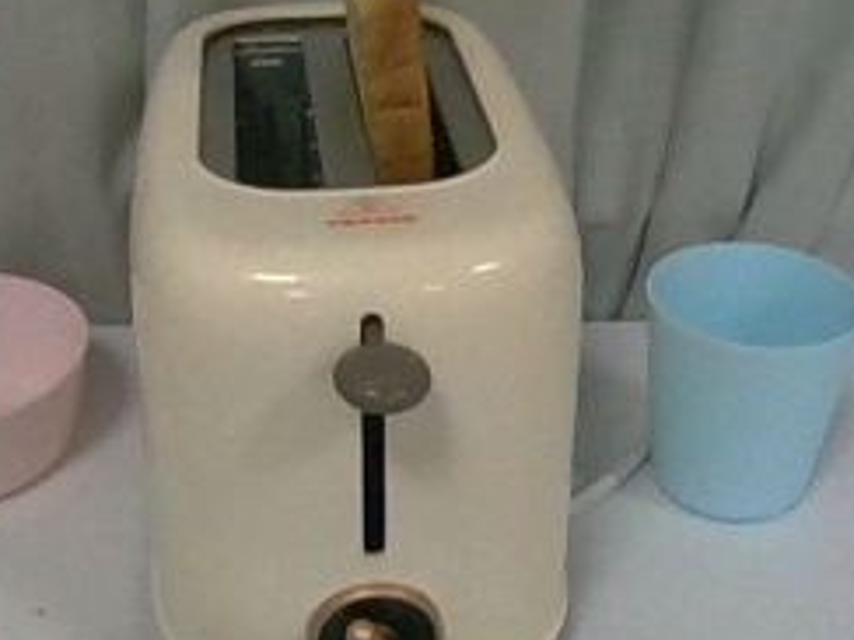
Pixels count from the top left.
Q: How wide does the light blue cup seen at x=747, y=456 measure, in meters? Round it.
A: 0.07 meters
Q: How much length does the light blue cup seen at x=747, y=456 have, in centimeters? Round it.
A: 10 centimeters
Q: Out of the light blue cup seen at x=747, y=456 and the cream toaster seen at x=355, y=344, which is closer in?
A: the cream toaster
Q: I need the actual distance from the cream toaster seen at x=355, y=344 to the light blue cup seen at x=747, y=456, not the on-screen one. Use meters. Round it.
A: 0.20 meters
